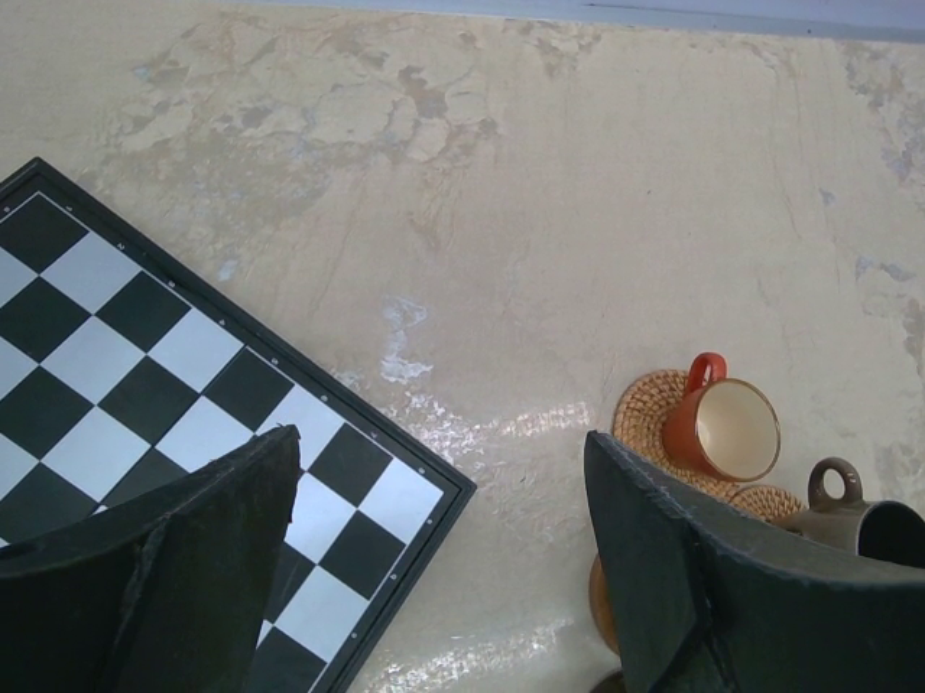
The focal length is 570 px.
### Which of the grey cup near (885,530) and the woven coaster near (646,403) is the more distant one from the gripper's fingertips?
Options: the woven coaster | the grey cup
the grey cup

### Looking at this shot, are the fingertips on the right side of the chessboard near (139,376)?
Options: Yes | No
Yes

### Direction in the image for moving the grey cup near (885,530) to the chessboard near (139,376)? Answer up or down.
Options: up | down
up

